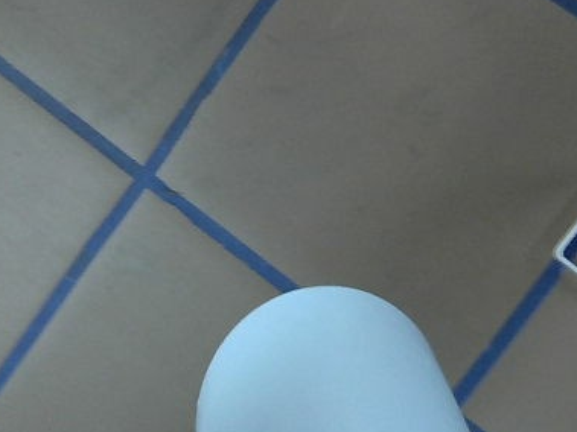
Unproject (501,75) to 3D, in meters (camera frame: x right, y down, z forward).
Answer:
(0.127, -0.084, 0.421)

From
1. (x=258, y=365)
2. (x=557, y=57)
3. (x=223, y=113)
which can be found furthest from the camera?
(x=223, y=113)

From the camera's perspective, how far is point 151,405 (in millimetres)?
452

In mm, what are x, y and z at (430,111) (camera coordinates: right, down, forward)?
(86, -63, 428)

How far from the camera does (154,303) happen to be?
455mm

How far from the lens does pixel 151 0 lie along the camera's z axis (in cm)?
46.5

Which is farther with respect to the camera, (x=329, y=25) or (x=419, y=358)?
(x=329, y=25)

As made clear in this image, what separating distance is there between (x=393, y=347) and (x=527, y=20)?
316 millimetres

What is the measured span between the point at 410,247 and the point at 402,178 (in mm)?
42

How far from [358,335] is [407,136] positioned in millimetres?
280

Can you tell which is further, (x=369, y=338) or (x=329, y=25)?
(x=329, y=25)

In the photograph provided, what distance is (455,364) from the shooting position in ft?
1.372

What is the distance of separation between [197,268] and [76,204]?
0.303 feet

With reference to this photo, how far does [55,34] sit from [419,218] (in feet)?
0.881

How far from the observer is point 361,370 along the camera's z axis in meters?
0.155

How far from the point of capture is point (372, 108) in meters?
0.435

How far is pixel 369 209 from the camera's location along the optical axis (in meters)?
0.432

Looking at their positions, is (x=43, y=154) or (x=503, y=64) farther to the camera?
(x=43, y=154)

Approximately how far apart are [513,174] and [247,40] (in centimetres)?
18.4

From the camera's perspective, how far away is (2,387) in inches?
18.59

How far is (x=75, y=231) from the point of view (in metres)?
0.468

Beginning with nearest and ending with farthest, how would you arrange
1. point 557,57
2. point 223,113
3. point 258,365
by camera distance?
point 258,365, point 557,57, point 223,113

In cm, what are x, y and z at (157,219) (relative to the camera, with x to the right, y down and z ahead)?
(-8.4, 0.3, 45.7)
